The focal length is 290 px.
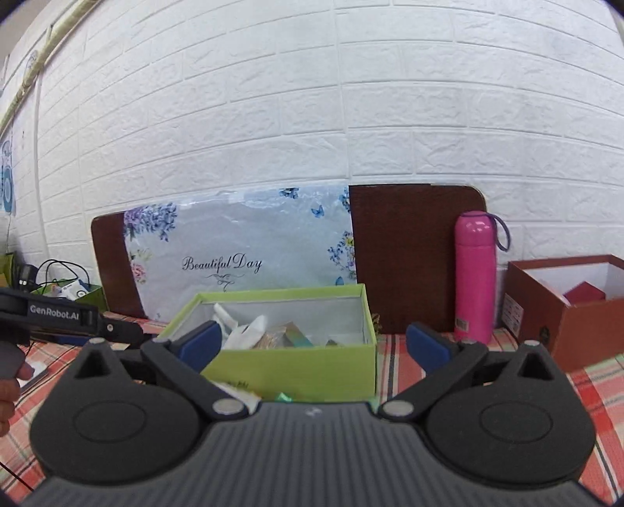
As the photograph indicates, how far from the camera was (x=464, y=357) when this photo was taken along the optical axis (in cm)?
7.6

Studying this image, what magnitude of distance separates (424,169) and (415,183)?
0.033 meters

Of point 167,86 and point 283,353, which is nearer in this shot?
point 283,353

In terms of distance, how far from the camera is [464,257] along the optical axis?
367 millimetres

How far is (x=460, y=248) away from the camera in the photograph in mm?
371

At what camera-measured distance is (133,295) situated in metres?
0.586

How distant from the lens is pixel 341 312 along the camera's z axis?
0.451m

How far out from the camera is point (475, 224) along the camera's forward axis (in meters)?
0.349

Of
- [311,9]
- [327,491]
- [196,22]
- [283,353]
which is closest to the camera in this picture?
[327,491]

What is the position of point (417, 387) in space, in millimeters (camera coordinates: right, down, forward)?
(26, 34, 64)

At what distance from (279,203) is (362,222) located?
13.3 cm

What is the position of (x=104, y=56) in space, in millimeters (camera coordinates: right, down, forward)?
(-538, -508, 471)

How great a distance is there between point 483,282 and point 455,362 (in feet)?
1.122

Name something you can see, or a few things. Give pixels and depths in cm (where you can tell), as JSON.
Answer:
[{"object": "brown open box", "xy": [569, 308]}, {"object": "floral board", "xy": [242, 257], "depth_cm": 48.9}, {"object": "pink bottle", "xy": [474, 277], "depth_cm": 35.9}]

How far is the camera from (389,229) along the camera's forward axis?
0.425m

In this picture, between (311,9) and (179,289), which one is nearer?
(311,9)

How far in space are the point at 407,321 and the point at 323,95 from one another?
39.2 cm

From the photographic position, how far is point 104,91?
1.627ft
